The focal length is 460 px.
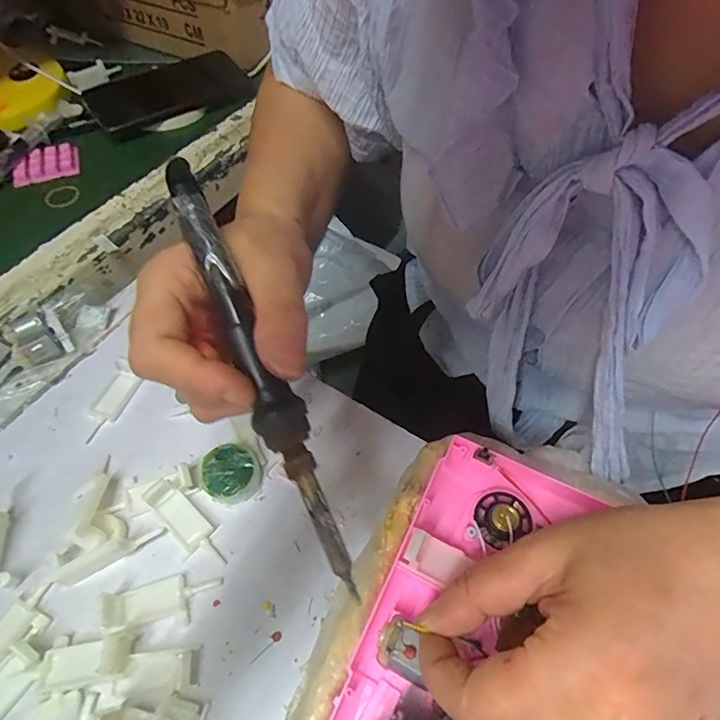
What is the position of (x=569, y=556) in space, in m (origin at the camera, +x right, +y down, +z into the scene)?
(0.075, 0.070, 0.167)

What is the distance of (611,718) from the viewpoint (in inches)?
5.00

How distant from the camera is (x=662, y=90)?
7.35 inches

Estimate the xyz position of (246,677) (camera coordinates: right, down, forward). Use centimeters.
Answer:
(-5.6, 15.6, 22.8)

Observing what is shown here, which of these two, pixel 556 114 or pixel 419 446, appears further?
pixel 419 446

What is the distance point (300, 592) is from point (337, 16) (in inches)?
13.08

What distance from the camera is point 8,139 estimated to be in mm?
458

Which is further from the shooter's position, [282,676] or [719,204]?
[282,676]

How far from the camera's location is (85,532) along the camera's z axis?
9.60 inches

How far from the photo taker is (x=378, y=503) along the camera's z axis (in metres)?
0.273

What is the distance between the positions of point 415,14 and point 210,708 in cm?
34.3

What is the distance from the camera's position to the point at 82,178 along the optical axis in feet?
1.474

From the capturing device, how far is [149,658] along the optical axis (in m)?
0.228

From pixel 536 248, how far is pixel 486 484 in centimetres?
12.1

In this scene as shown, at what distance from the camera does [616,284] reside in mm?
197

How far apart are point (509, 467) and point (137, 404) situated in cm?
24.0

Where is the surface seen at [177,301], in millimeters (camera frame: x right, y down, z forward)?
(-74, -24, 187)

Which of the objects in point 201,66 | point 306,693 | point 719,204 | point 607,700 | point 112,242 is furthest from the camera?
point 201,66

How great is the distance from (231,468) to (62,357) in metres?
0.162

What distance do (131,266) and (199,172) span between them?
4.47 inches

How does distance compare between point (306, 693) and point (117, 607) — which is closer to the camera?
point (306, 693)

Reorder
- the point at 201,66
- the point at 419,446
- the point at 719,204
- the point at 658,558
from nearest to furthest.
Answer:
the point at 658,558 → the point at 719,204 → the point at 419,446 → the point at 201,66

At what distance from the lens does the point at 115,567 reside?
255mm
